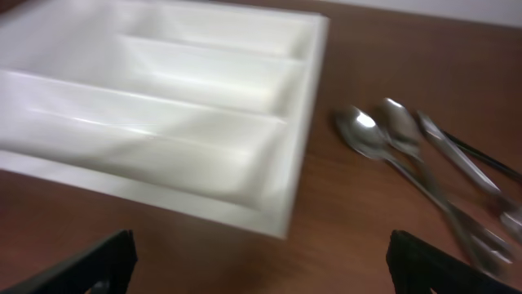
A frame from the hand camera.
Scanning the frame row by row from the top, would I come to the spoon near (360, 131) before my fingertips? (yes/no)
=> Yes.
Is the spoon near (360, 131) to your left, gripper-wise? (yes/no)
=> No.
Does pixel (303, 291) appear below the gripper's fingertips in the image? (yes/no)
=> Yes.
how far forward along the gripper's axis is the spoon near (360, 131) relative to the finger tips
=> The spoon near (360, 131) is 19.9 cm ahead.
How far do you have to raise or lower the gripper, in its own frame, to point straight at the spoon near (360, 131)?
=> Shift 3.4 cm down.
